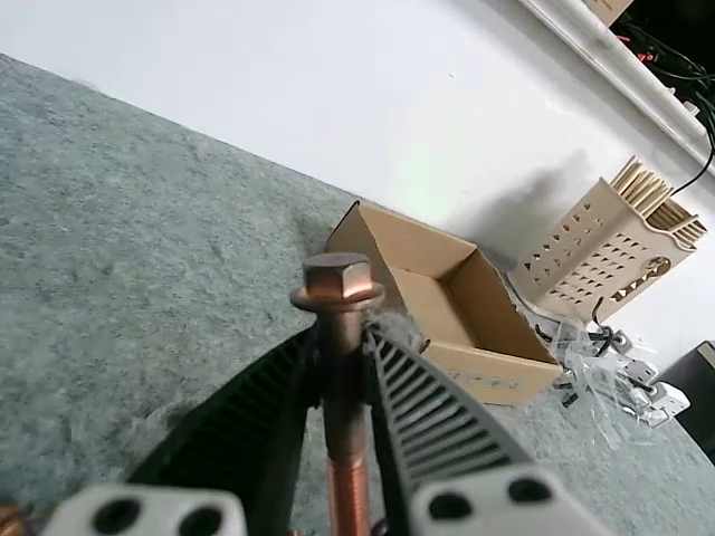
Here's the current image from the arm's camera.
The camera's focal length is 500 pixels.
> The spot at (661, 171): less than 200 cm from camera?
yes
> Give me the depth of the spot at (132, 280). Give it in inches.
10.8 in
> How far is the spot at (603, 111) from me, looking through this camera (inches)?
24.1 in
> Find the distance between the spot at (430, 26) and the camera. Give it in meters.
0.463 m
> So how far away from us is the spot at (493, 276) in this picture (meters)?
0.477 m
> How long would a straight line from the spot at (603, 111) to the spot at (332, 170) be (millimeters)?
347 mm
